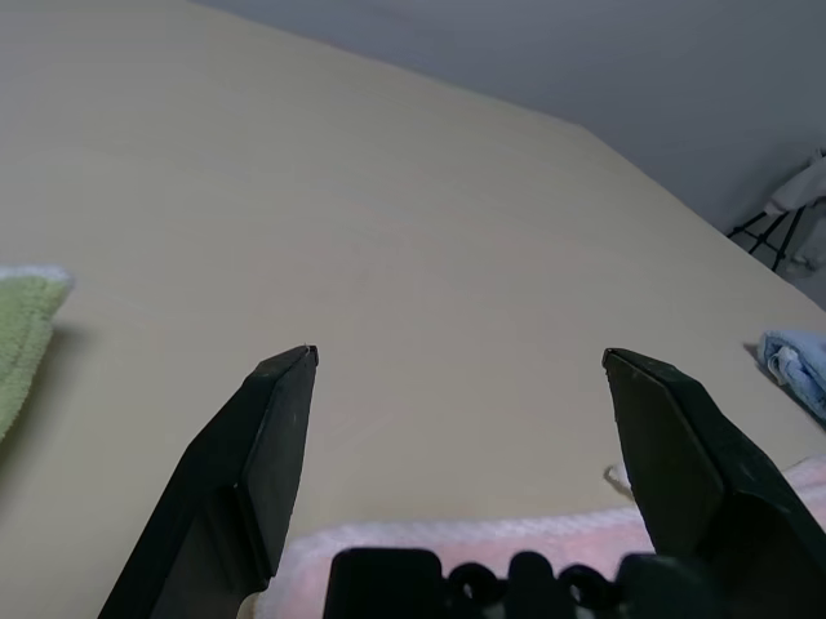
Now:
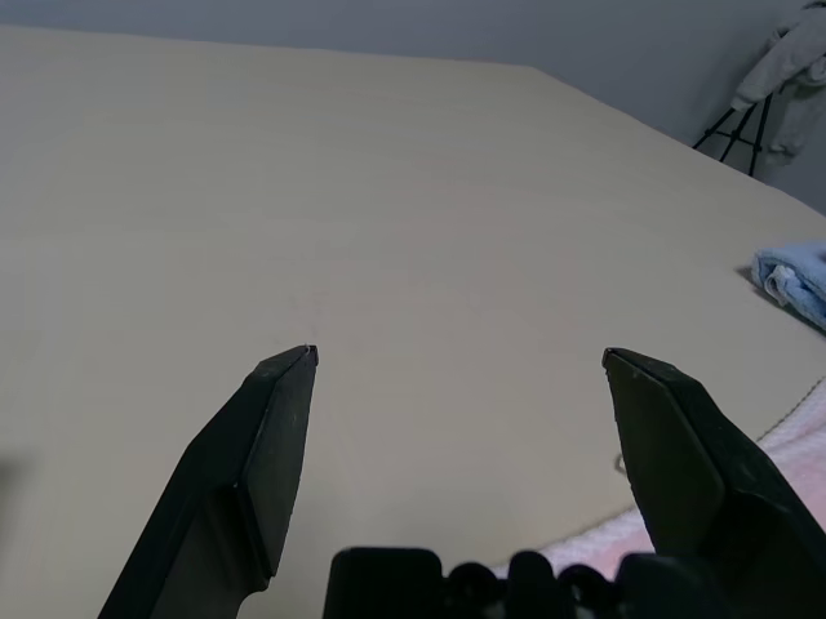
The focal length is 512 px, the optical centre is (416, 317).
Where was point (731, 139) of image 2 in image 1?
[757, 241]
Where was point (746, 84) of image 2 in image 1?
[781, 192]
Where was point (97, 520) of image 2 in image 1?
[141, 399]
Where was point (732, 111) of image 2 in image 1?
[763, 215]
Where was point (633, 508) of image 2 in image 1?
[613, 514]
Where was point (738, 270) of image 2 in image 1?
[745, 345]
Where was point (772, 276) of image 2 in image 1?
[776, 356]
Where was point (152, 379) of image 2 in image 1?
[204, 299]
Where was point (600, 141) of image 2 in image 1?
[637, 205]
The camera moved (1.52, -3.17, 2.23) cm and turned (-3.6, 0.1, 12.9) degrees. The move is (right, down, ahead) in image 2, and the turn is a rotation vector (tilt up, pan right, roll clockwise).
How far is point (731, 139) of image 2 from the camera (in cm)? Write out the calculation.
Match in image 1: (757, 241)
Lens distortion: small
Corrected for the turn = (757, 241) rotated by (3.6, -0.1, -12.9) degrees = (732, 132)
Disparity in y = 132 - 139 = -7 px, too small to triangulate
Depth by eye: about 216.0 cm
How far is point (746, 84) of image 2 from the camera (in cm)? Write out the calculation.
Match in image 1: (781, 192)
Lens distortion: small
Corrected for the turn = (781, 192) rotated by (3.6, -0.1, -12.9) degrees = (746, 77)
Disparity in y = 77 - 84 = -7 px, too small to triangulate
Depth by eye: about 194.9 cm
